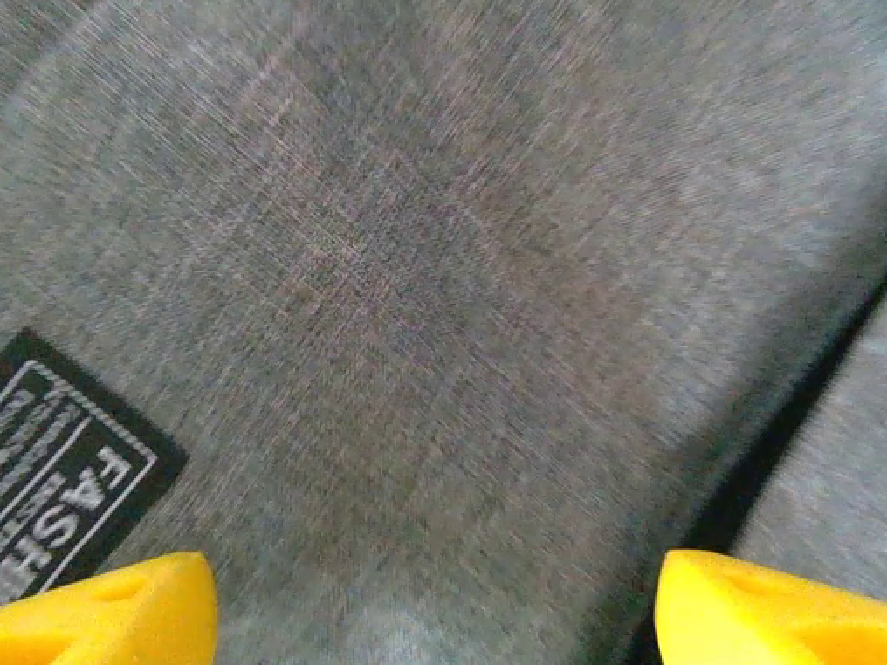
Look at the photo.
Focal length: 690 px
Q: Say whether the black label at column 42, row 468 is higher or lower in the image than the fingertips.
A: The black label at column 42, row 468 is higher in the image.
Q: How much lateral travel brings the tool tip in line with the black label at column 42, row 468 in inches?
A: That's 2.5 inches to the left.
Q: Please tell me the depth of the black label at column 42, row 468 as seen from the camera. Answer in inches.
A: That's 4.3 inches.
